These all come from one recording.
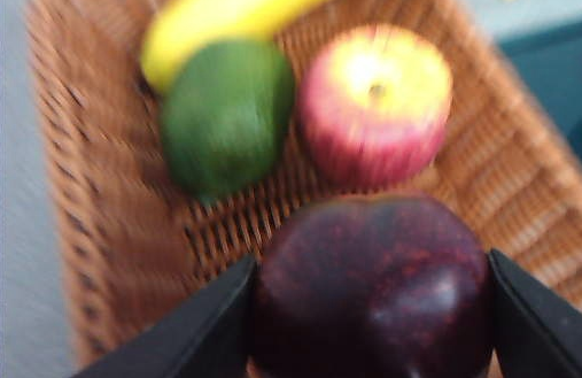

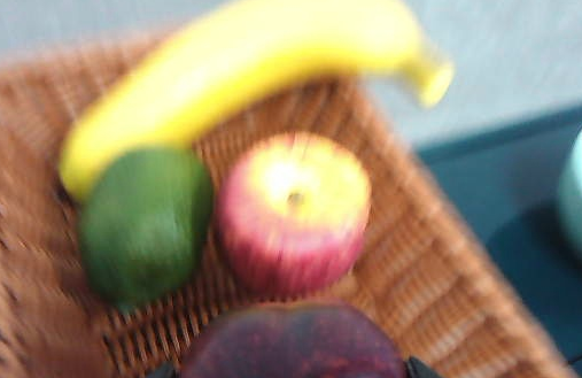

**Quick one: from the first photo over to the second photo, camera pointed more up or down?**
up

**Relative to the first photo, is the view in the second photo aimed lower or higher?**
higher

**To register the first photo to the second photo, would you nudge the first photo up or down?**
down

